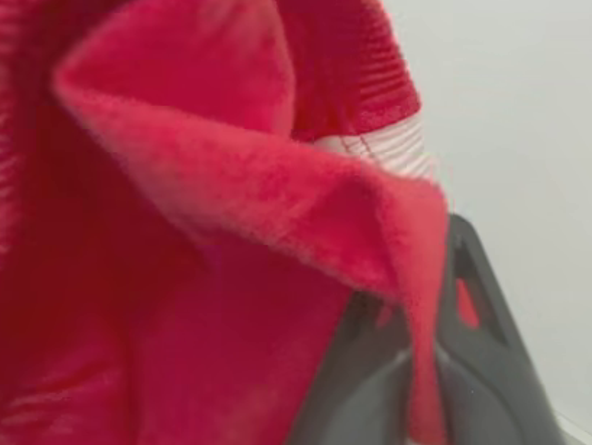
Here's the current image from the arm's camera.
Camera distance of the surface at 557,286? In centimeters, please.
62.8 centimeters
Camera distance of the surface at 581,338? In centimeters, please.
62.4 centimeters
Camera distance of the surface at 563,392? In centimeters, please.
65.7 centimeters
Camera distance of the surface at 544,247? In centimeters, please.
62.6 centimeters
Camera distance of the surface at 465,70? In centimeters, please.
63.8 centimeters
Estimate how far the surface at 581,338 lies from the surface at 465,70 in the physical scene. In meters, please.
0.277 meters
